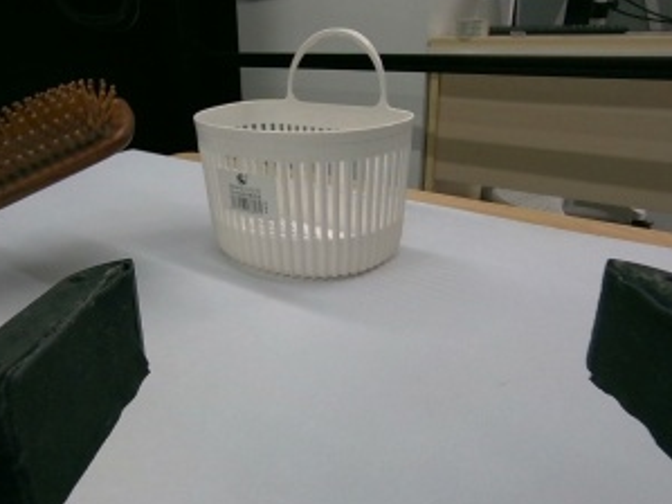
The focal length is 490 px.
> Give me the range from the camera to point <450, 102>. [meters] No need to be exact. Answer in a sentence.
The range from the camera to point <450, 102> is 1.45 metres.
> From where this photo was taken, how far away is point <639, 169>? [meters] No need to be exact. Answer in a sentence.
Relative to the camera, point <639, 169> sits at a depth of 1.28 metres.
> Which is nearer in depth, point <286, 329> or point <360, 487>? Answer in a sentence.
Of point <286, 329> and point <360, 487>, the lower depth value goes to point <360, 487>.
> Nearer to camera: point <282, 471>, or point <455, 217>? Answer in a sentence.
Between point <282, 471> and point <455, 217>, the one more in the foreground is point <282, 471>.
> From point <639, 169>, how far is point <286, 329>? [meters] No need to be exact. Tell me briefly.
Straight-line distance, point <639, 169> to point <286, 329>: 1.31 metres.
